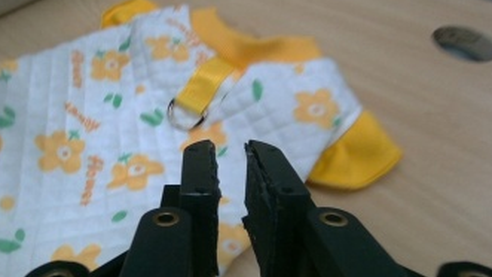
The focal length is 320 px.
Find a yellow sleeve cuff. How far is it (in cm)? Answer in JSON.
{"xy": [364, 154], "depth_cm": 18.5}
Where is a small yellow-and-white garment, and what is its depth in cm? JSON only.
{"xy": [39, 166], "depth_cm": 18.0}
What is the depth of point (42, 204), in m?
0.166
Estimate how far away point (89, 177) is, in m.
0.176
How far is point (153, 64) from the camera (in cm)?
21.5
